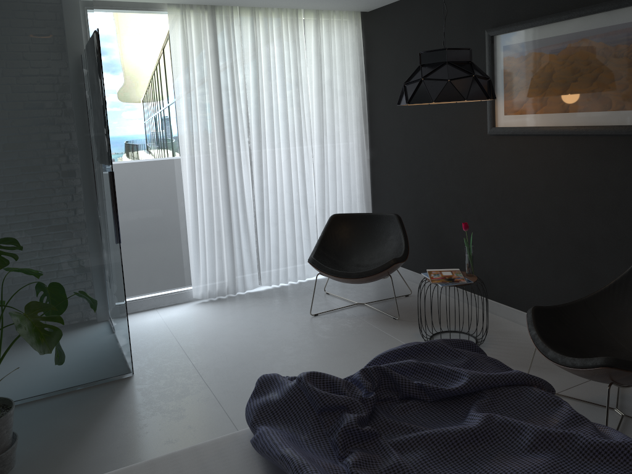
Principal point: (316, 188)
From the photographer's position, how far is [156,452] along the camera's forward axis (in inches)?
101

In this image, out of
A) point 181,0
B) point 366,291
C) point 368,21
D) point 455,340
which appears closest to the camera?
point 455,340

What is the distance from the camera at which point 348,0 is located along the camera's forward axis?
4581mm

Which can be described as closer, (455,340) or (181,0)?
(455,340)

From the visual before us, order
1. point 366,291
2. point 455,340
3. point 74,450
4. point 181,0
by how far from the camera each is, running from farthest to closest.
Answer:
1. point 366,291
2. point 181,0
3. point 74,450
4. point 455,340

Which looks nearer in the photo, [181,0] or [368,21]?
[181,0]

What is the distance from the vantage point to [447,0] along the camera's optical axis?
4146mm

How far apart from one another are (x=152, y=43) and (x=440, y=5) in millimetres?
2324

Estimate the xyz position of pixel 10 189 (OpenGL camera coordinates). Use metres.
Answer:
(-1.68, 0.00, -2.99)

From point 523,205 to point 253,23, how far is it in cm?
265

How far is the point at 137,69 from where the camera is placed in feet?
14.5

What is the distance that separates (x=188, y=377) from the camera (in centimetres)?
332

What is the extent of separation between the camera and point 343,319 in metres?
4.12

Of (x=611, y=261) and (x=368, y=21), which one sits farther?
(x=368, y=21)

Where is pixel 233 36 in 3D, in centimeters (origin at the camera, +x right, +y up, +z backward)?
(-70, 128, -461)

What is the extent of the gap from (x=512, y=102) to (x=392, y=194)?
1661 mm

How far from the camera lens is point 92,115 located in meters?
3.15

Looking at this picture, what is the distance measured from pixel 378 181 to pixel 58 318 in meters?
3.49

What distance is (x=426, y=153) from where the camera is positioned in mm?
4565

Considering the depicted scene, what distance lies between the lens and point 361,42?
17.0 ft

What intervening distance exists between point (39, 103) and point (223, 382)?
1.91 meters

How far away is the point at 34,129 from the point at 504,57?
2971mm

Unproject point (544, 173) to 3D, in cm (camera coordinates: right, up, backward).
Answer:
(147, 10, -351)
